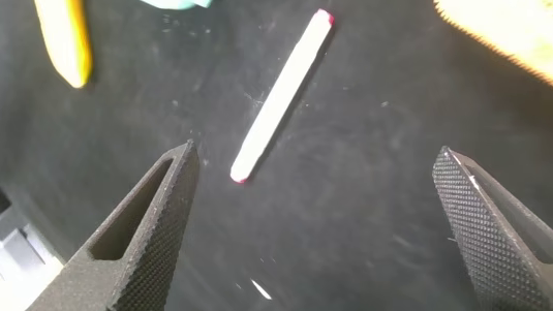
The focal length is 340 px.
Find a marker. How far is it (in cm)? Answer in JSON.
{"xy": [280, 95], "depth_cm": 27.6}
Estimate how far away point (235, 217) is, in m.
0.311
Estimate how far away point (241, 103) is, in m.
0.295
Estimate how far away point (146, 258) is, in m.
0.084
